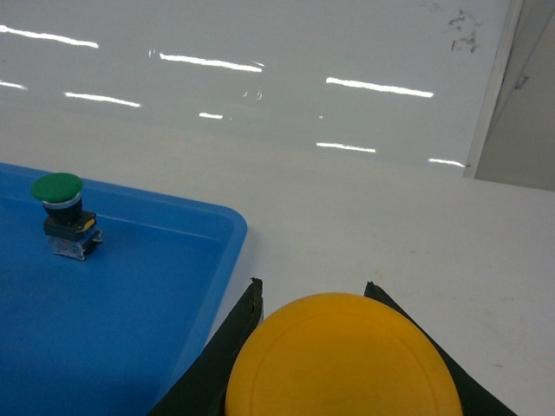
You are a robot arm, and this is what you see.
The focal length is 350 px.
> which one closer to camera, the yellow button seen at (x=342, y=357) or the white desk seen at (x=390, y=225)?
the yellow button
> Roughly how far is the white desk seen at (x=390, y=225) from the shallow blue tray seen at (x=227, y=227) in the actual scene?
approximately 8.1 inches
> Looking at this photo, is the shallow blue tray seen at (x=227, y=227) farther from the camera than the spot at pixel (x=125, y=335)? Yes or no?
yes
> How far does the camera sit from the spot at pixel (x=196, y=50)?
approximately 21.3 inches
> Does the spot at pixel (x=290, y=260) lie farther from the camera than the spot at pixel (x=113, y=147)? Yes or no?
no
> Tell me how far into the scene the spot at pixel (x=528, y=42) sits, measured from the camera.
approximately 20.2 inches
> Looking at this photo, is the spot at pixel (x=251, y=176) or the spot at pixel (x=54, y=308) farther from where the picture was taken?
the spot at pixel (x=251, y=176)
